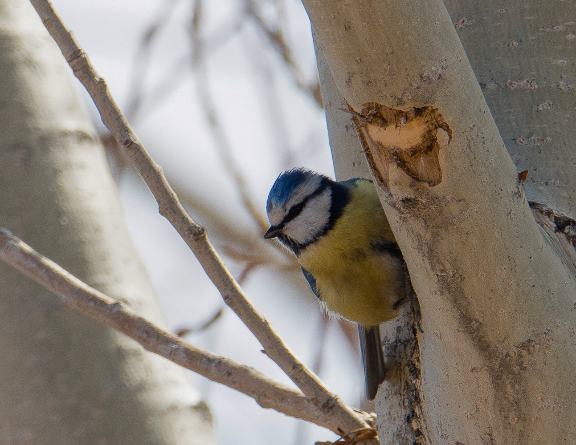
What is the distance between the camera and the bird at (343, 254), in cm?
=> 37.2
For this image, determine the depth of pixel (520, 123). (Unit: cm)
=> 32.7
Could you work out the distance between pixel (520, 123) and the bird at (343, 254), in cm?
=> 9.3
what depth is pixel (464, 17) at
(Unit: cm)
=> 34.9
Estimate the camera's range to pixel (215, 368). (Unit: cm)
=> 33.2
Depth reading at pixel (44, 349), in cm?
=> 33.8
